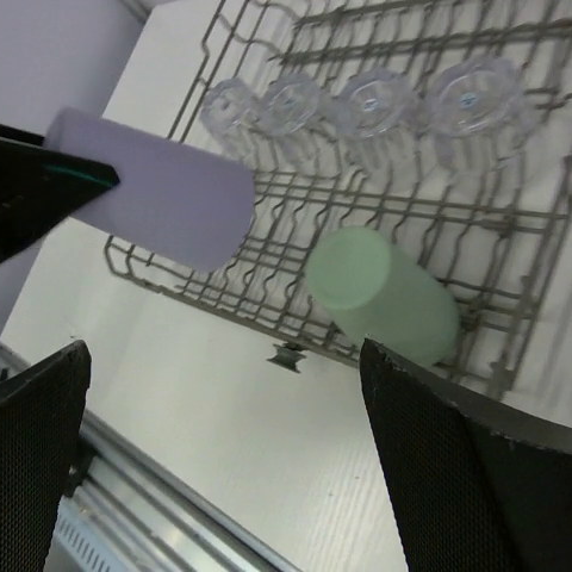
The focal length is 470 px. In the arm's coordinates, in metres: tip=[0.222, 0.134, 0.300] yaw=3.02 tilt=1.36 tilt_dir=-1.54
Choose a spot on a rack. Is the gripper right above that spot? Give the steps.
Rack: at (489, 243)
Where the gripper would land: (440, 441)
Offset right in the image ≈ 0.070 m
Offset up in the image ≈ 0.154 m
Image right, in the arm's axes = (cos(yaw), sin(yaw)) = (cos(3.02), sin(3.02)) = (-0.993, 0.121)
Image up, in the arm's axes = (-sin(yaw), cos(yaw)) = (-0.121, -0.993)
Move = offset right · image right + offset up · image up = 0.070 · (-0.993, 0.121) + 0.154 · (-0.121, -0.993) = (-0.088, -0.144) m
Goal = tip + move = (0.222, 0.134) + (-0.088, -0.144) = (0.134, -0.010) m
Distance to move = √((-0.088)² + (-0.144)²) = 0.169 m
Lined up (within 0.02 m)? 0.169 ≥ 0.02, so no
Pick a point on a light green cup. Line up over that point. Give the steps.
Light green cup: at (378, 294)
Where the gripper would land: (440, 441)
Offset right in the image ≈ 0.009 m (measured in the arm's xy plane; from this camera angle, the point appears left of the landing spot)
Offset up in the image ≈ 0.073 m
Image right, in the arm's axes = (cos(yaw), sin(yaw)) = (cos(3.02), sin(3.02)) = (-0.993, 0.121)
Image up, in the arm's axes = (-sin(yaw), cos(yaw)) = (-0.121, -0.993)
Move = offset right · image right + offset up · image up = 0.009 · (-0.993, 0.121) + 0.073 · (-0.121, -0.993) = (-0.018, -0.071) m
Goal = tip + move = (0.222, 0.134) + (-0.018, -0.071) = (0.204, 0.063) m
Distance to move = √((-0.018)² + (-0.071)²) = 0.073 m
Already lined up (within 0.02 m)? 0.073 ≥ 0.02, so no
